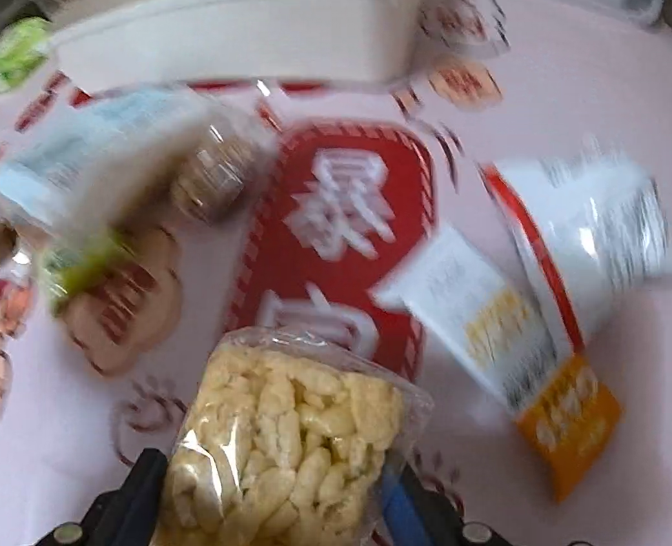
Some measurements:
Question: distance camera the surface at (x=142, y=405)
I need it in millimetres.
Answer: about 165 mm

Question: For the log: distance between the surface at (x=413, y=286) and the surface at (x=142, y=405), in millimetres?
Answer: about 139 mm

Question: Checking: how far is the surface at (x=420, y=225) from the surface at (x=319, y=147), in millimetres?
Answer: about 77 mm

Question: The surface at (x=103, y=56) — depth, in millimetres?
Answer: about 243 mm

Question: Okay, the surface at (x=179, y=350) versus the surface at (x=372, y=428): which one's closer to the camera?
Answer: the surface at (x=372, y=428)

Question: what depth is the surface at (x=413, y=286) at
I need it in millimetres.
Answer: about 171 mm

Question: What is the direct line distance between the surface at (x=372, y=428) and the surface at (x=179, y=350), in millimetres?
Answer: about 117 mm

